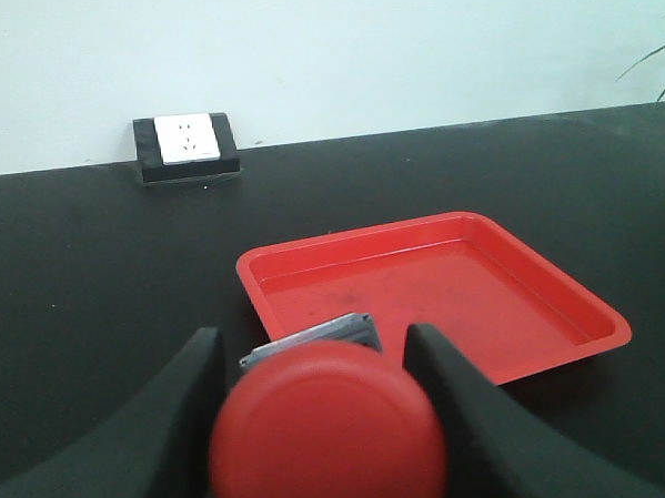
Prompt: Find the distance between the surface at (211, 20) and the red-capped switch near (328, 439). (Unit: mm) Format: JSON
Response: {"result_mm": 838}

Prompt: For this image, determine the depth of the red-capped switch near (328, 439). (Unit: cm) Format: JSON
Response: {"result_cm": 8.3}

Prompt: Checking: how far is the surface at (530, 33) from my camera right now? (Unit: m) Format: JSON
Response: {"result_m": 1.056}

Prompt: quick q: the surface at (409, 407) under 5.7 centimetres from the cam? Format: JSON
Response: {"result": false}

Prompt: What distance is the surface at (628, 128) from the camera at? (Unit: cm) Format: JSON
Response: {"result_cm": 113.3}

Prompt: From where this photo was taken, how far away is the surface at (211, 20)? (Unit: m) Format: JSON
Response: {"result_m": 0.812}

